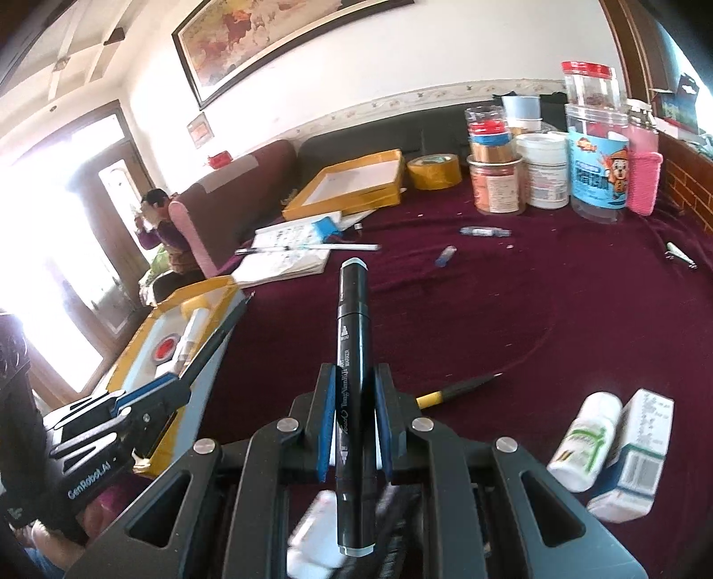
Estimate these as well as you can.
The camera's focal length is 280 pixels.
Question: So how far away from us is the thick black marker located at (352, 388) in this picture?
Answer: 4.3 inches

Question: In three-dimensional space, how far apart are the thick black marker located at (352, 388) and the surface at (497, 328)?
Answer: 6.4 inches

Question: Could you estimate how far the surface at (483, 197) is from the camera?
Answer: 13.7 inches

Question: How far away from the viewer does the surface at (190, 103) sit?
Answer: 66.4 inches

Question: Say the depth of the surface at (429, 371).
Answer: 8.2 inches

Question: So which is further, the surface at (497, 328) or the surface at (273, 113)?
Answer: the surface at (273, 113)

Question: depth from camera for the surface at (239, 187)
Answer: 54.2 inches

